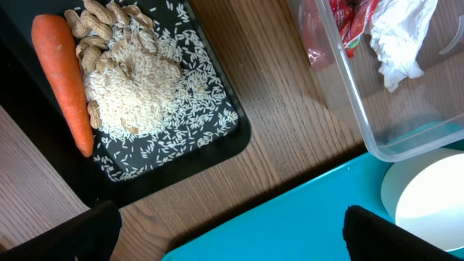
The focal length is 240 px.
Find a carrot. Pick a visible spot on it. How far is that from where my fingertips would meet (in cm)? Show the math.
Where the fingertips would meet: pixel (230, 214), depth ≈ 9.5 cm
Carrot: pixel (54, 43), depth ≈ 19.9 cm
Ahead = object depth - fingertip depth = 19.9 - 9.5 = 10.4 cm
Right of the fingertips ≈ -15.2 cm
Down from the fingertips ≈ -10.9 cm
Total distance = sqrt(ahead^2 + right^2 + down^2) = sqrt(10.4^2 + (-15.2)^2 + (-10.9)^2) = 21.4 cm
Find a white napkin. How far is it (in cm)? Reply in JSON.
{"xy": [402, 17], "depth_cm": 20.3}
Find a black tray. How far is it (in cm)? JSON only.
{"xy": [27, 101], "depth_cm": 22.4}
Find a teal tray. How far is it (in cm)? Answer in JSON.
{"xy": [288, 230], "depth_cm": 30.5}
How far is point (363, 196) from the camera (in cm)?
29.1
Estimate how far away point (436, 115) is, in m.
0.263
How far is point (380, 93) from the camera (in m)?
0.253
